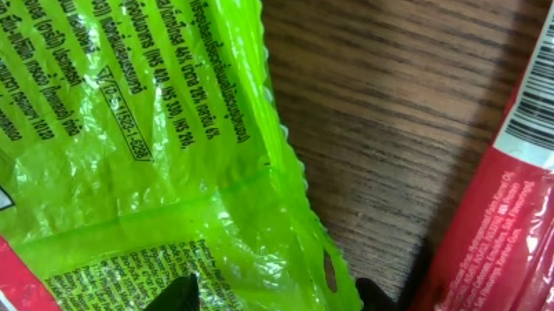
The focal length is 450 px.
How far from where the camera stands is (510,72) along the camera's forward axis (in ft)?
0.294

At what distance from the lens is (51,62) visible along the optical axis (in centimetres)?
8.1

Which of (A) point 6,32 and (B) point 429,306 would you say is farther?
(B) point 429,306

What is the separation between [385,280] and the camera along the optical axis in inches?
4.42

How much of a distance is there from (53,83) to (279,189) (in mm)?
48

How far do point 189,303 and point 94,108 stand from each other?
42mm

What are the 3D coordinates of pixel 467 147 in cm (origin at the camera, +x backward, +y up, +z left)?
(-9.7, 0.2, -4.1)

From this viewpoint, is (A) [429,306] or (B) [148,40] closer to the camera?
(B) [148,40]

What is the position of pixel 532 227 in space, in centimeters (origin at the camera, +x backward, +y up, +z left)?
(-9.1, -1.5, -5.1)

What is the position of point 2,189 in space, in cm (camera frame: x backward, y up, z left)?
(-9.1, -0.7, 5.6)

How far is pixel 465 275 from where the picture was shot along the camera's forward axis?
0.323 feet

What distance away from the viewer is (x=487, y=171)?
9.3 centimetres

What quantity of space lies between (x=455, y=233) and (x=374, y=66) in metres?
0.041

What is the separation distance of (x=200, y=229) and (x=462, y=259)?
57mm

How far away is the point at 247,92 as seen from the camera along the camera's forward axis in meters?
0.085

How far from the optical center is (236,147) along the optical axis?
8.9 cm

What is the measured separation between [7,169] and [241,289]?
54 mm

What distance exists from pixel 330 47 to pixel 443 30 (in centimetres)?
2.3

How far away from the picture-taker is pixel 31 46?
80 mm

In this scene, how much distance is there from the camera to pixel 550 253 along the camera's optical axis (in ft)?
0.300
